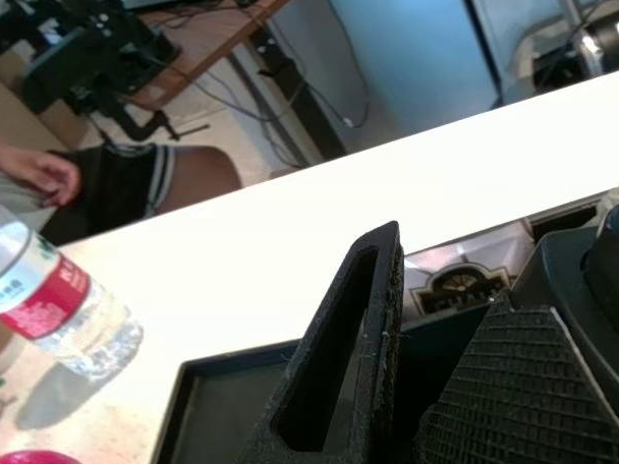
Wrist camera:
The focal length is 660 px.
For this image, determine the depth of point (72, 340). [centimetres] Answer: 53.2 centimetres
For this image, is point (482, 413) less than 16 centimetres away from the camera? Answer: yes
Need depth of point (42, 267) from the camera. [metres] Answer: 0.507 metres
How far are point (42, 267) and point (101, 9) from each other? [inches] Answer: 27.1 inches
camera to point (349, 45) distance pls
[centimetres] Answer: 200.8 centimetres
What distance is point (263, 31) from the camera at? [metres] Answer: 1.449 metres
